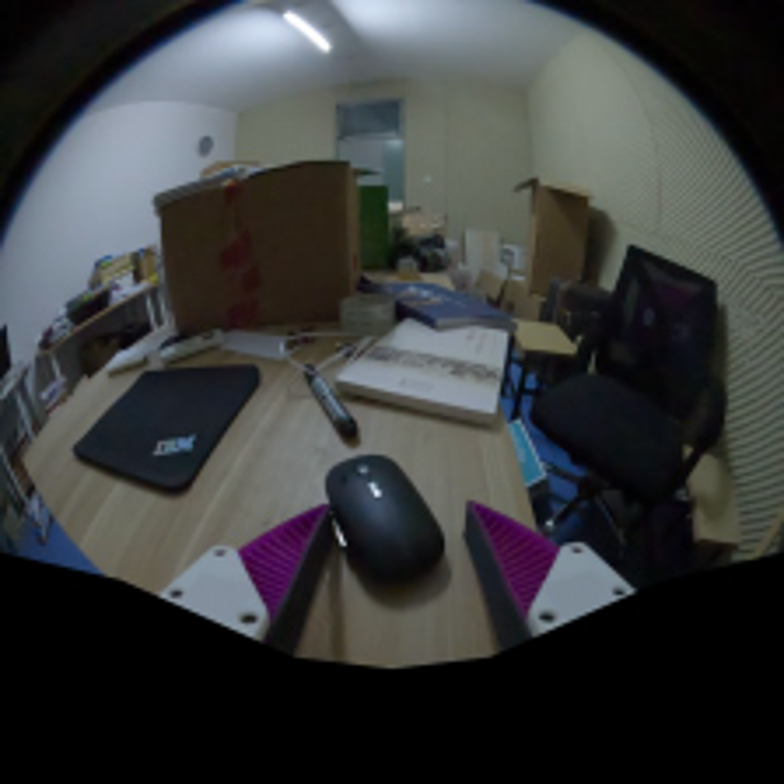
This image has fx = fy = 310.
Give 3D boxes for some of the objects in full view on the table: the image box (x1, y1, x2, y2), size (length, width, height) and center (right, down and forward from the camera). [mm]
black computer mouse: [326, 455, 444, 584], [81, 52, 38], [-7, 80, 175] mm

